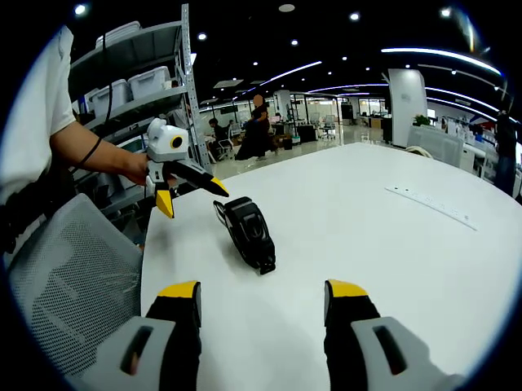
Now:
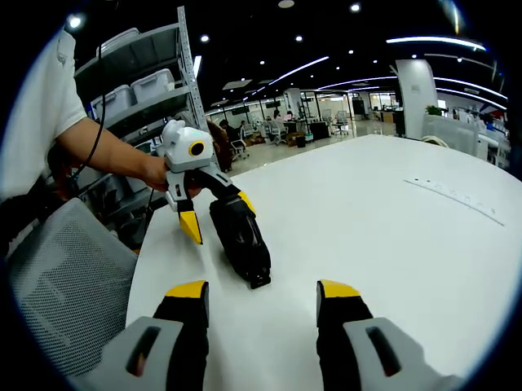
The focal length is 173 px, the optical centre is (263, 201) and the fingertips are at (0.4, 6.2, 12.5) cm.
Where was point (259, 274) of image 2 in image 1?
[267, 262]
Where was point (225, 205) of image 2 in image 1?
[239, 207]
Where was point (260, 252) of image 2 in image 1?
[268, 245]
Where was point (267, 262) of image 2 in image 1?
[272, 253]
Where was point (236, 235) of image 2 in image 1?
[251, 230]
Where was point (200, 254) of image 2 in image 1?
[205, 249]
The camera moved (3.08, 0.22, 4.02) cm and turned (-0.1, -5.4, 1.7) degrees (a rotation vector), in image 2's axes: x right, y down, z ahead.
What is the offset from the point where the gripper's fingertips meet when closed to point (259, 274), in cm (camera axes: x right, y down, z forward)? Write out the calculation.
Same point in image 1: (267, 262)
Lens distortion: small
With the camera's turn undone = (267, 262) rotated by (0.1, 5.4, -1.7) degrees = (285, 262)
Shift in x = 285 - 259 = 26 px
Pixels from centre = 285 - 263 = 22 px
Depth = (focal length * move right - pixels from centre * move ahead) / shift = (173 * 3.08 - 22 * 4.02) / 26 = (532.84 - 88.44) / 26 = 444.4 / 26 = 17.1 cm
Right of the camera ~ -0.4 cm
Down from the camera ~ 7.7 cm
Offset = (right, down, depth) - fingertips = (-0.4, 7.7, 17.1) - (0.4, 6.2, 12.5) = (-0.8, 1.5, 4.6) cm
Between the fingers? no
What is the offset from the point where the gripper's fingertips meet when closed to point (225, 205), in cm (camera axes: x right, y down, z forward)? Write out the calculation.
Same point in image 1: (239, 207)
Lens distortion: small
With the camera's turn undone = (239, 207) rotated by (0.1, 5.4, -1.7) degrees = (256, 207)
Shift in x = 256 - 225 = 31 px
Pixels from centre = 256 - 263 = -7 px
Depth = (focal length * move right - pixels from centre * move ahead) / shift = (173 * 3.08 - (-7) * 4.02) / 31 = (532.84 - (-28.14)) / 31 = 560.98 / 31 = 18.1 cm
Right of the camera = (x - centre x) * depth / focal length = (225 - 263) * 18.1 / 173 = -4.0 cm
Down from the camera = (y - centre y) * depth / focal length = (205 - 201) * 18.1 / 173 = 0.4 cm
Offset = (right, down, depth) - fingertips = (-4.0, 0.4, 18.1) - (0.4, 6.2, 12.5) = (-4.4, -5.8, 5.6) cm
Between the fingers? no
